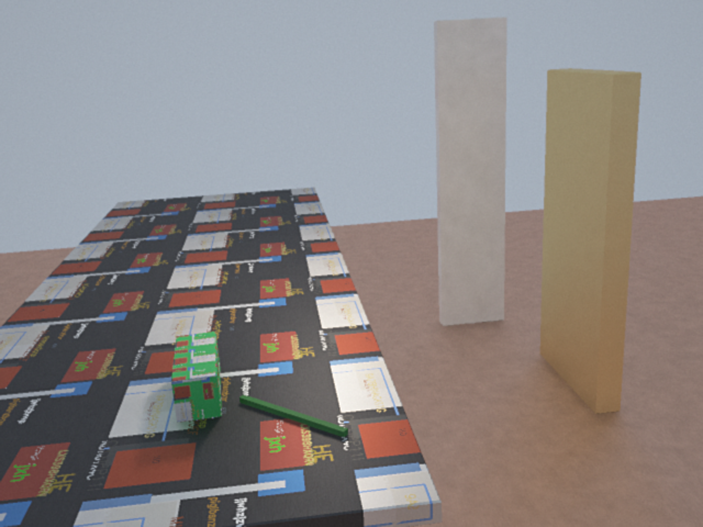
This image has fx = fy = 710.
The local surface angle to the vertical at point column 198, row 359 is 90 degrees.
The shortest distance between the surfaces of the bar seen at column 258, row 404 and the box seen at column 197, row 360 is 27mm.
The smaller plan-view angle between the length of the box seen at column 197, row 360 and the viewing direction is 10 degrees.
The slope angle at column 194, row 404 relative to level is 90 degrees.
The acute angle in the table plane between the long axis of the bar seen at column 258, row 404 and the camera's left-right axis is 36 degrees.
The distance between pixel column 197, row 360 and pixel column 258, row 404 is 111mm.
